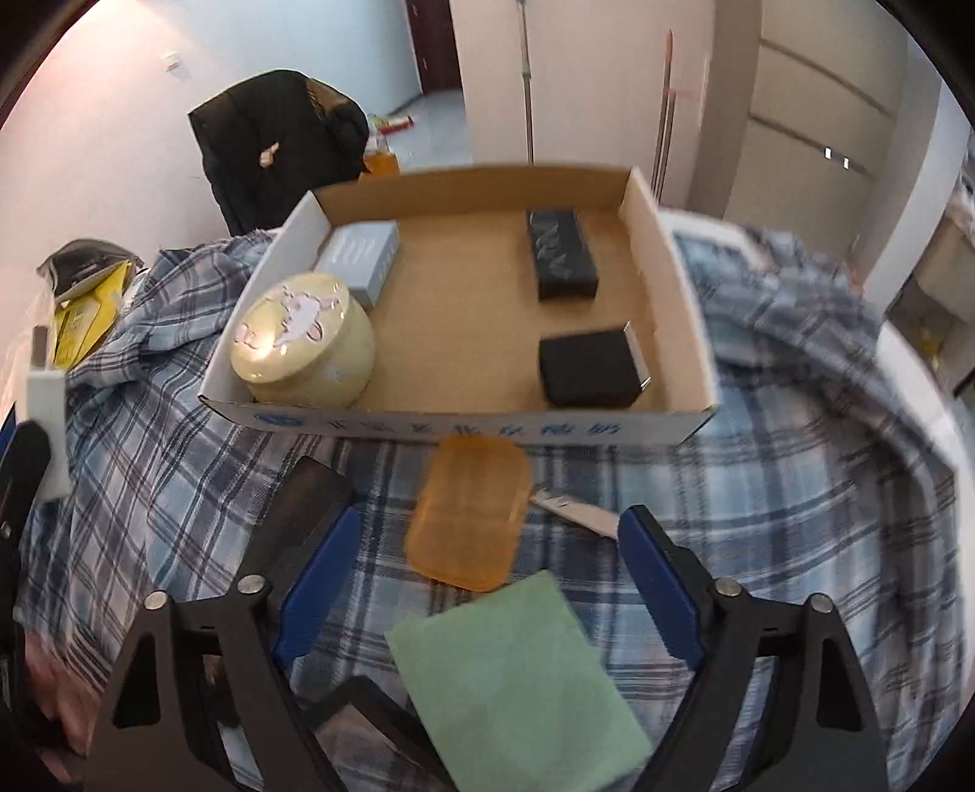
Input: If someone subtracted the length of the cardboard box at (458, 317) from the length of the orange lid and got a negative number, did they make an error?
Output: no
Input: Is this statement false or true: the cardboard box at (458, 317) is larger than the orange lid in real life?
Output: true
